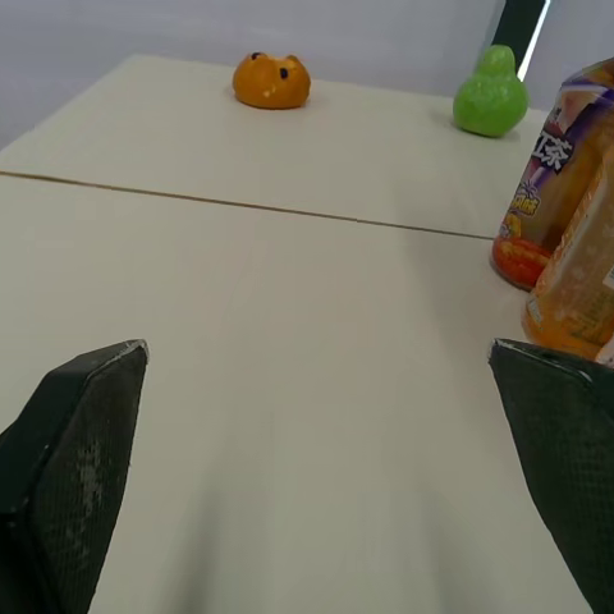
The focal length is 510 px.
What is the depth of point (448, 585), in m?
0.16
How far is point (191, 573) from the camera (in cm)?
15.3
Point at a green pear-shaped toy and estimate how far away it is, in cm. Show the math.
Pixel: (493, 101)
Edges: (470, 78), (524, 115)
Size in the image = √((524 - 470)² + (115 - 78)²) = 65 px
True size ≈ 6.9 cm
Distance from the camera = focal length × true size / size in the image = 510 × 6.9 / 65 = 54.1 cm
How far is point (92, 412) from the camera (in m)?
0.07
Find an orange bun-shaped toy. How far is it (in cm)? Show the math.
Pixel: (267, 82)
Edges: (233, 78), (309, 84)
Size in the image = √((309 - 233)² + (84 - 78)²) = 76 px
True size ≈ 8.1 cm
Distance from the camera = focal length × true size / size in the image = 510 × 8.1 / 76 = 54.4 cm
